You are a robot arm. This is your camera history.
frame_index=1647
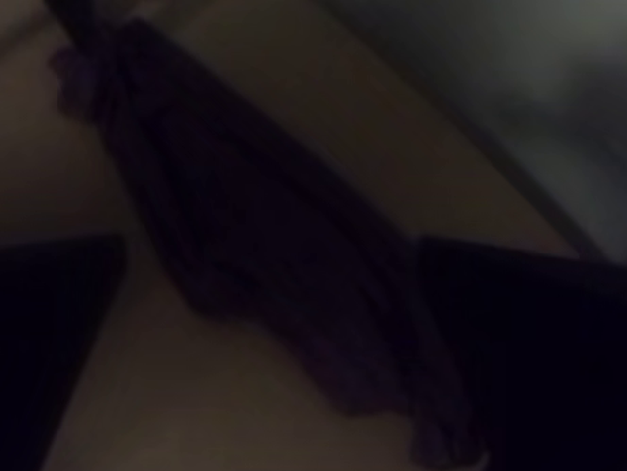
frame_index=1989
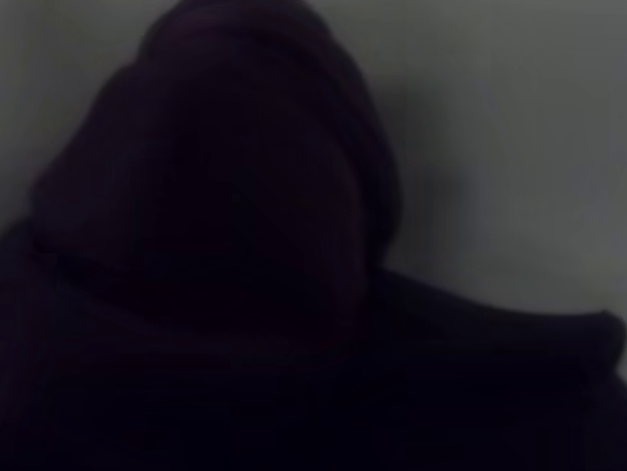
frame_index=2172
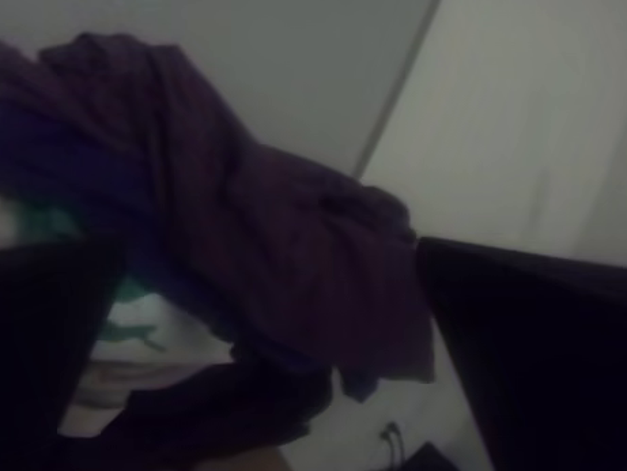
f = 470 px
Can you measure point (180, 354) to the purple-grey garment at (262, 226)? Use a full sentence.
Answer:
The actual distance between point (180, 354) and the purple-grey garment at (262, 226) is close to 8.4 cm.
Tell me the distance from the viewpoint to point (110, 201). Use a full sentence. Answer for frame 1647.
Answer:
The range from the camera to point (110, 201) is 42.7 cm.
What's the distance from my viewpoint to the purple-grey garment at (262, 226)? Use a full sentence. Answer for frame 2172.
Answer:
The purple-grey garment at (262, 226) lies at roughly 24.0 cm from the camera.
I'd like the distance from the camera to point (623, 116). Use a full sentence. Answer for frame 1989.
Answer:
Measured from the camera, point (623, 116) is 39.3 cm away.
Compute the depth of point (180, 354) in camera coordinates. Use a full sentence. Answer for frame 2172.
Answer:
Measured from the camera, point (180, 354) is 24.3 cm away.
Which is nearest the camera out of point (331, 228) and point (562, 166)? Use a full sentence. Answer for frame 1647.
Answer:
Between point (331, 228) and point (562, 166), the one closer to the camera is point (331, 228).
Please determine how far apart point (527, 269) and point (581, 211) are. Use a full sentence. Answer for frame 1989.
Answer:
From point (527, 269) to point (581, 211) it is 9.7 cm.
